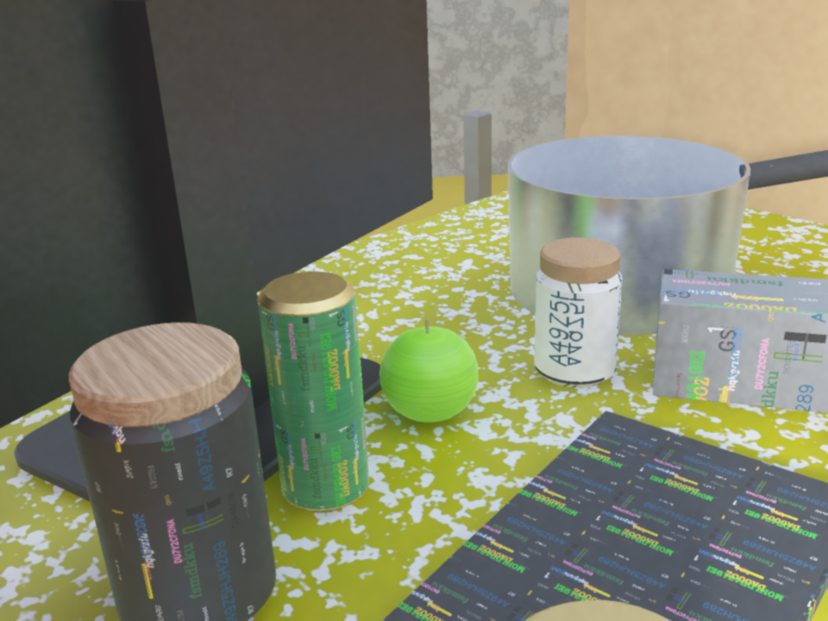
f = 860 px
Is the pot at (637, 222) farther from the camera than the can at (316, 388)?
yep
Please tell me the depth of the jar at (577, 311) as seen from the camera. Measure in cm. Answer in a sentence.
In camera coordinates, the jar at (577, 311) has a depth of 59.1 cm.
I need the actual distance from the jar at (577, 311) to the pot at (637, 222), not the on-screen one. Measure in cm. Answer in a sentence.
The 3D distance between the jar at (577, 311) and the pot at (637, 222) comes to 10.8 cm.
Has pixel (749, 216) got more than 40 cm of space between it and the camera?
yep
